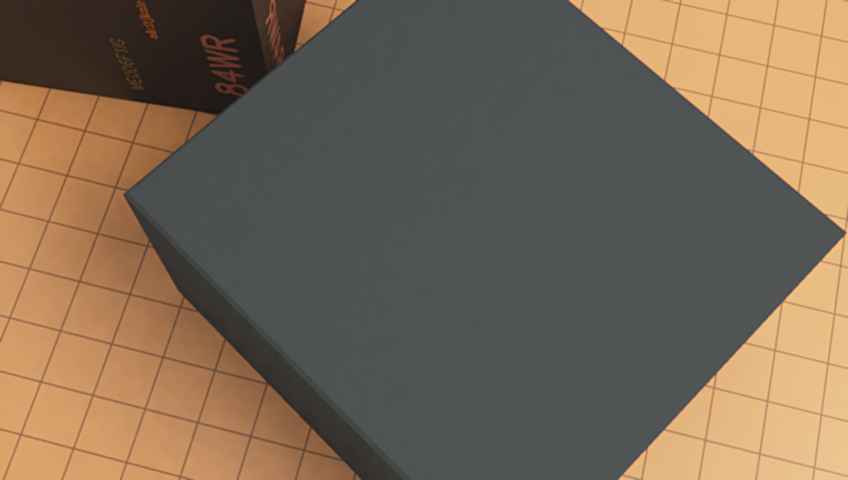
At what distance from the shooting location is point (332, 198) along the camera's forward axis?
8.15 inches

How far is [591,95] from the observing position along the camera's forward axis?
0.216 metres

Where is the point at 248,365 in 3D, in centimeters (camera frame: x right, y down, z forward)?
(-3.9, 2.8, 25.5)

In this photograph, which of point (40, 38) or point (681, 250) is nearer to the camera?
point (681, 250)

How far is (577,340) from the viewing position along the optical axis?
19.9cm

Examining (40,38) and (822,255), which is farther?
(40,38)

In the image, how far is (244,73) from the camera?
0.254 meters

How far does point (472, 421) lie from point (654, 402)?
0.103ft

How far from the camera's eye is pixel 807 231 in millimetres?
207

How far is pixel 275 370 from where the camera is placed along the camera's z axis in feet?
0.727

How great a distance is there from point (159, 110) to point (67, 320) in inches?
2.20

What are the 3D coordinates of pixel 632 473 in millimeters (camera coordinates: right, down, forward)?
(46, 51, 249)

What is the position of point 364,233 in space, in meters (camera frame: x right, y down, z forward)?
(-0.011, -0.001, 0.205)

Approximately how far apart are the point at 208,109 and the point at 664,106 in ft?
0.375

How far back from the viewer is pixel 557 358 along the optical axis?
0.648ft

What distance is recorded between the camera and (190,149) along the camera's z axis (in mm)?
210

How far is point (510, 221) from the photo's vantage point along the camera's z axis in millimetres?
206

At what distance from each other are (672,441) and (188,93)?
137mm

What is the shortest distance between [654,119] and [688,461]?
8.1cm

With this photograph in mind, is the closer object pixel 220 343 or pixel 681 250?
pixel 681 250

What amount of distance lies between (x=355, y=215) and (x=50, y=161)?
10.2 centimetres
